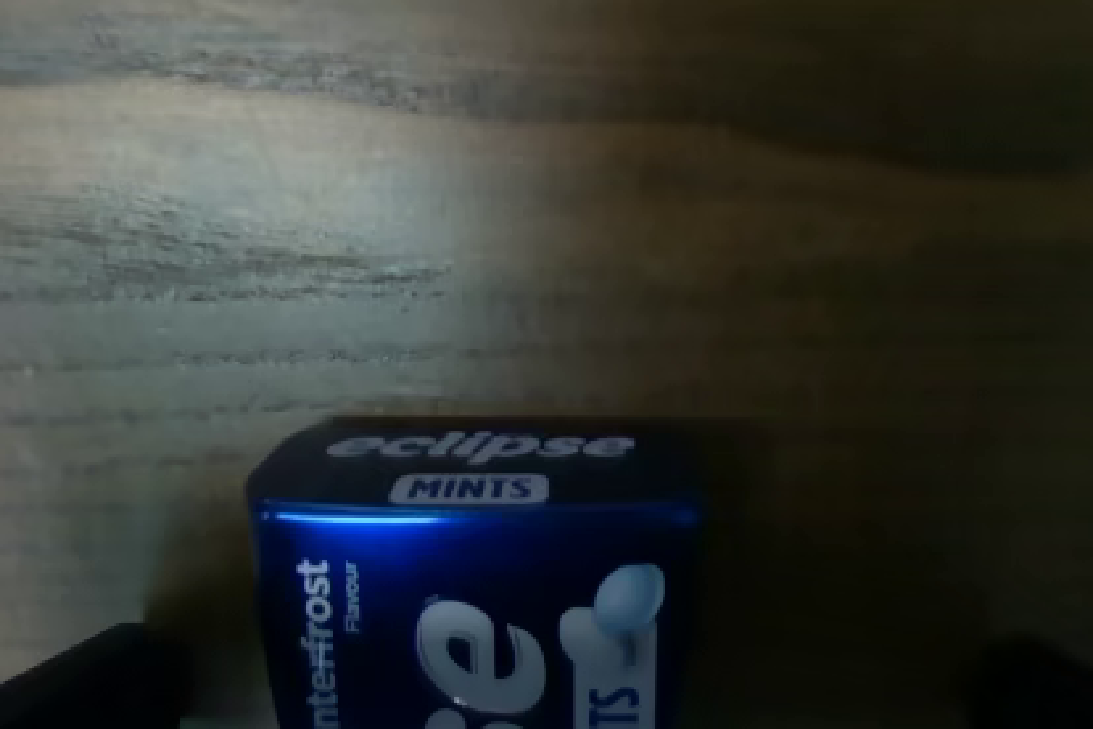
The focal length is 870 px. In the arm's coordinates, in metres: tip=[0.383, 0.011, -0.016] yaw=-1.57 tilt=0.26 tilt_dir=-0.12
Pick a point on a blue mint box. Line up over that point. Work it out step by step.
Blue mint box: pixel (484, 637)
Spot straight below the gripper: (583, 632)
Gap right in the image: about -0.009 m
Gap up in the image: about 0.013 m
Image right, in the arm's axes = (cos(yaw), sin(yaw)) = (cos(-1.57), sin(-1.57)) = (0.001, -1.000)
Image up, in the arm's axes = (-sin(yaw), cos(yaw)) = (1.000, 0.001)
Move = gap right * image right + gap up * image up = -0.009 * (0.001, -1.000) + 0.013 * (1.000, 0.001) = (0.013, 0.009) m
New position = tip + move = (0.383, 0.011) + (0.013, 0.009) = (0.396, 0.020) m
Length of the move = sqrt(0.013^2 + 0.009^2) = 0.016 m
Already lined up (within 0.02 m)? 0.016 < 0.02, so yes
